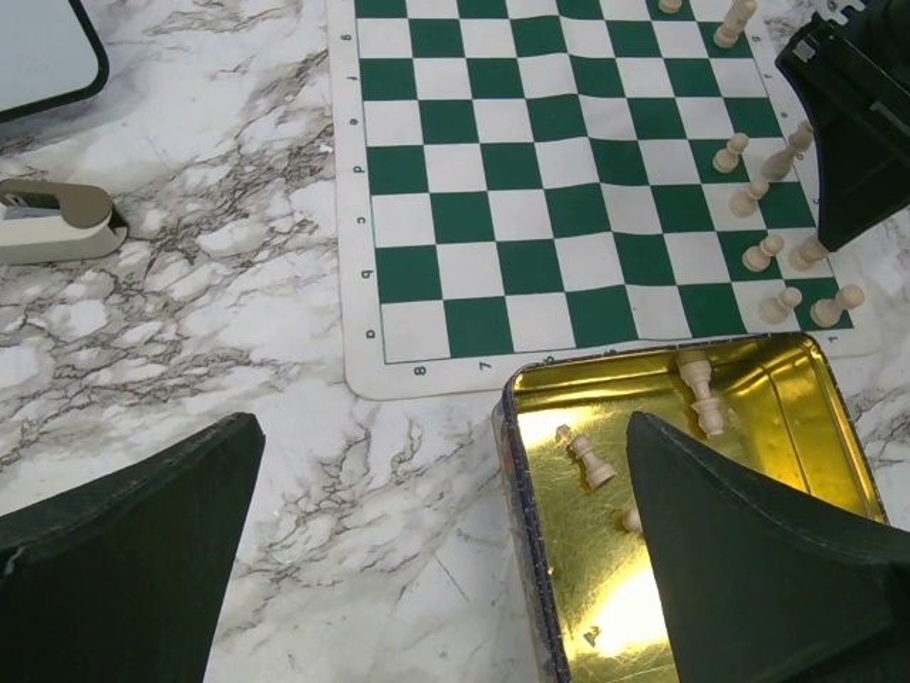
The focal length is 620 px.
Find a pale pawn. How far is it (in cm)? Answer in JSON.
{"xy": [828, 309], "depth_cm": 38.0}
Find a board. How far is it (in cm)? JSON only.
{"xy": [543, 235], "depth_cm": 38.6}
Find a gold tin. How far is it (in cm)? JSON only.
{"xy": [577, 397], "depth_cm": 34.6}
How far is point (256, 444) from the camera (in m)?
0.145
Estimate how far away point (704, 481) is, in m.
0.101
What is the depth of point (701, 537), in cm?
10.2
